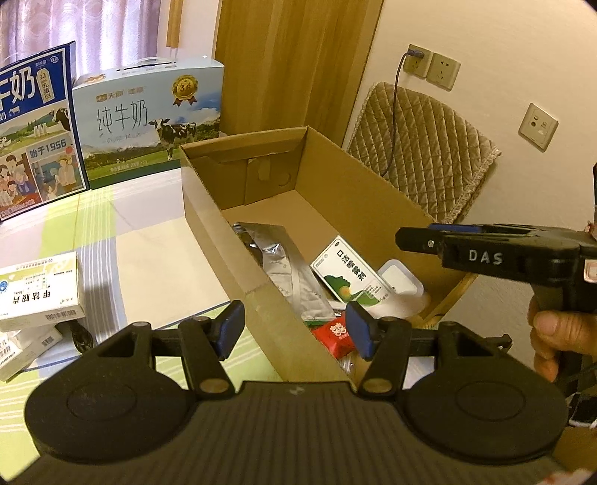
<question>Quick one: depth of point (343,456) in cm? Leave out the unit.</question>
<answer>3.9</answer>
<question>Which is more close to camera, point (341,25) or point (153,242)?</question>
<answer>point (153,242)</answer>
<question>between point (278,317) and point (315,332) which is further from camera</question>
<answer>point (315,332)</answer>
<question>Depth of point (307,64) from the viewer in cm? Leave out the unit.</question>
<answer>65.1</answer>
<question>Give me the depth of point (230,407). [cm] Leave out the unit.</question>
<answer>5.2</answer>
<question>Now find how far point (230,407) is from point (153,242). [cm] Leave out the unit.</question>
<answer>37.0</answer>
